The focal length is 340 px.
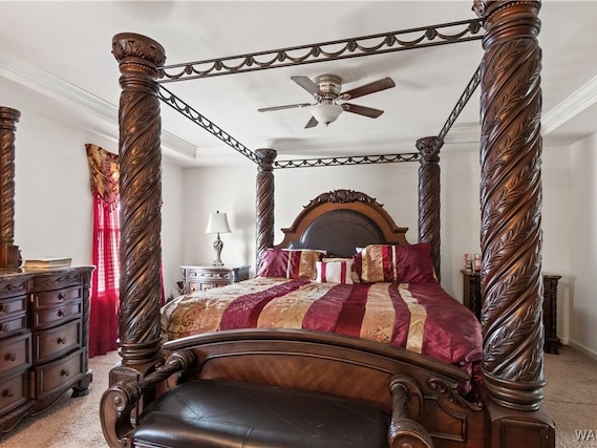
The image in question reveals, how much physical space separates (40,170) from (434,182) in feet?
12.7

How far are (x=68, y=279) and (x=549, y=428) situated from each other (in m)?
3.00

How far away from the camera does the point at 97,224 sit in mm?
3675

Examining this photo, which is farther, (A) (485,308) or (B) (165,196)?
(B) (165,196)

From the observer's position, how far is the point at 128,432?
4.91 ft

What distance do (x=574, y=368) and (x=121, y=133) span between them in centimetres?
433

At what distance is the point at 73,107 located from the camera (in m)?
2.94

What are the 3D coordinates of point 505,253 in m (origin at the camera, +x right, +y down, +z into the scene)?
(0.78, 0.11, 1.32)

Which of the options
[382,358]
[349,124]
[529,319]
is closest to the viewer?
[529,319]

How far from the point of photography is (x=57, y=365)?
2470 millimetres

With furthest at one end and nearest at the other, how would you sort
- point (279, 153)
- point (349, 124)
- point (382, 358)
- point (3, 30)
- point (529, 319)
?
point (279, 153)
point (349, 124)
point (3, 30)
point (382, 358)
point (529, 319)

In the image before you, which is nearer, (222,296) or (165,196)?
(222,296)

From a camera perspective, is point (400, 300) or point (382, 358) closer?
point (382, 358)

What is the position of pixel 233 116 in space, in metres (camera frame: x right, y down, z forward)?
(-0.68, -1.12, 3.58)

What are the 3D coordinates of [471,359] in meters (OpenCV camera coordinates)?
(0.77, 0.60, 1.55)

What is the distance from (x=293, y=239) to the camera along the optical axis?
4.25 m

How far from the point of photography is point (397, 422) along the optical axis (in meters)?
1.24

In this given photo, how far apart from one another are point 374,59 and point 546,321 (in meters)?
3.36

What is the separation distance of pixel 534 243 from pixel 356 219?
2.78m

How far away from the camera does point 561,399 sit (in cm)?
274

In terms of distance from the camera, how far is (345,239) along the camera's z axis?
405 cm

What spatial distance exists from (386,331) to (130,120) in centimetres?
166

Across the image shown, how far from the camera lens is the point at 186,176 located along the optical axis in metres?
5.41
